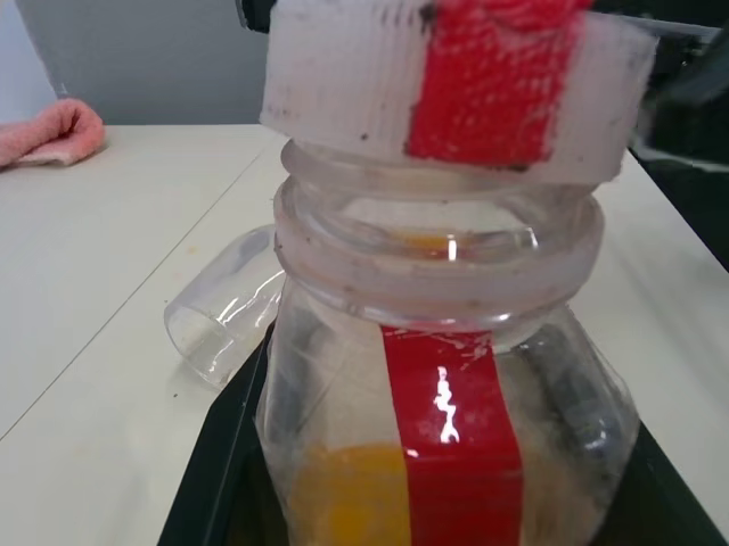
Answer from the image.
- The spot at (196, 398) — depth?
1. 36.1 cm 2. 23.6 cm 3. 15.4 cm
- 2. 23.6 cm
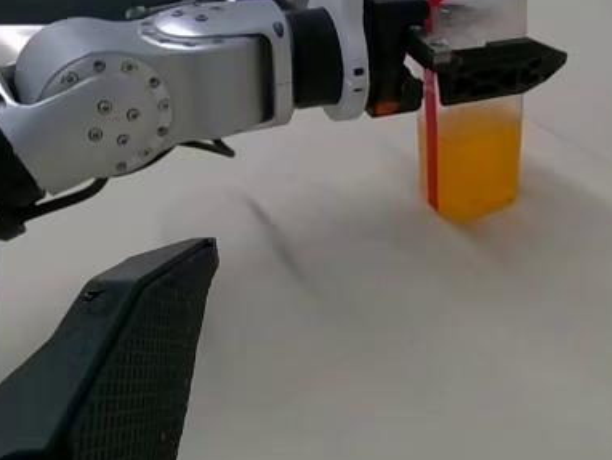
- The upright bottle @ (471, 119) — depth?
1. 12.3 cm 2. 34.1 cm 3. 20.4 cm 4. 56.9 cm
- 2. 34.1 cm
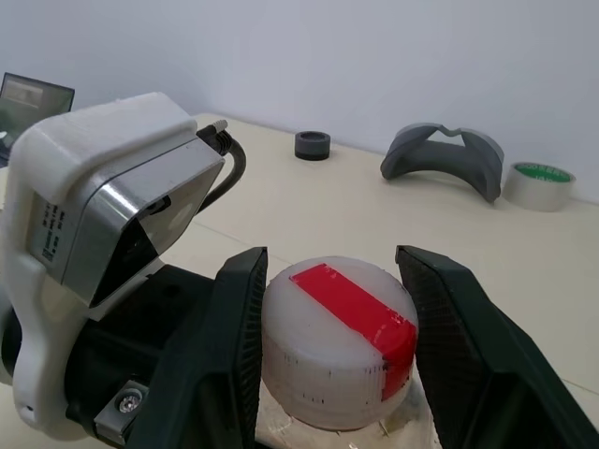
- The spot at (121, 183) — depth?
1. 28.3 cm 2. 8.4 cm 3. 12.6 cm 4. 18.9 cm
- 2. 8.4 cm
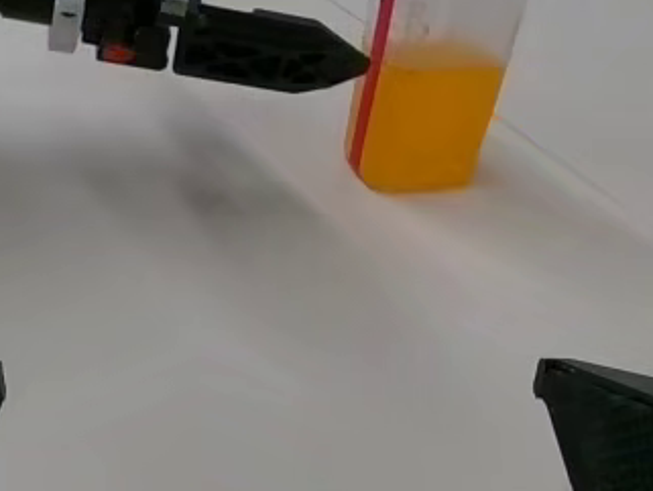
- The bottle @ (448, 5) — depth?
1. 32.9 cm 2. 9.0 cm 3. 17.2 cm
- 1. 32.9 cm
